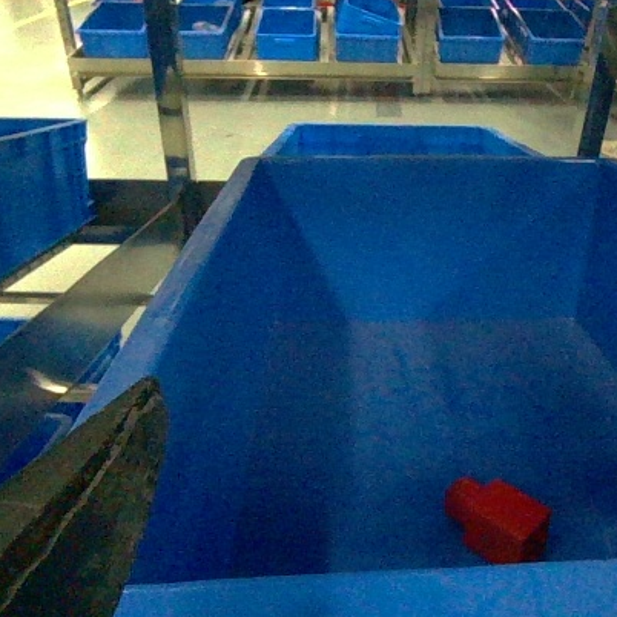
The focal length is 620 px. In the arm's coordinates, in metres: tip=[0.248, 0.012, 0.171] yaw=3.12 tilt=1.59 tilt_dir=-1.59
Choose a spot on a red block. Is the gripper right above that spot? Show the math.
Red block: at (496, 518)
Spot straight below the gripper: below the picture
Error right in the picture ≈ 0.067 m
Error up in the picture ≈ 0.153 m
Picture right, in the arm's axes = (cos(yaw), sin(yaw)) = (cos(3.12), sin(3.12)) = (-1.000, 0.022)
Picture up, in the arm's axes = (-sin(yaw), cos(yaw)) = (-0.022, -1.000)
Move = error right × picture right + error up × picture up = 0.067 × (-1.000, 0.022) + 0.153 × (-0.022, -1.000) = (-0.070, -0.152) m
Goal = tip + move = (0.248, 0.012) + (-0.070, -0.152) = (0.178, -0.140) m
Distance to move = √((-0.070)² + (-0.152)²) = 0.167 m
Lined up (within 0.02 m)? 0.167 ≥ 0.02, so no
